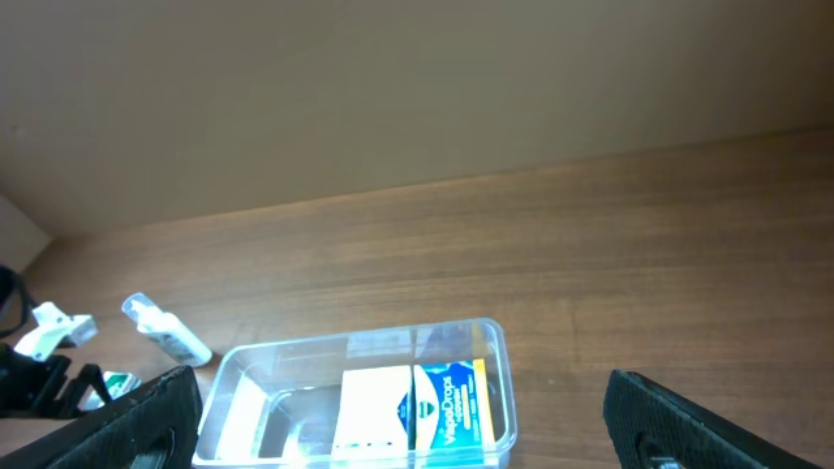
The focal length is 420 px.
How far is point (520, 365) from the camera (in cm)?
49.5
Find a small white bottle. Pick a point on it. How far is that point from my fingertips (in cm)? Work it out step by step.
Where the fingertips would meet: pixel (412, 388), depth ≈ 9.5 cm
Small white bottle: pixel (160, 326), depth ≈ 54.8 cm
Ahead = object depth − fingertip depth = 54.8 − 9.5 = 45.3 cm
Right of the fingertips ≈ -32.9 cm
Down from the fingertips ≈ 8.7 cm
Total distance = √(ahead² + right² + down²) = √(45.3² + (-32.9)² + 8.7²) = 56.7 cm
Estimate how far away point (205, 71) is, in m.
0.660
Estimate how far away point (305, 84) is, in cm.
66.5
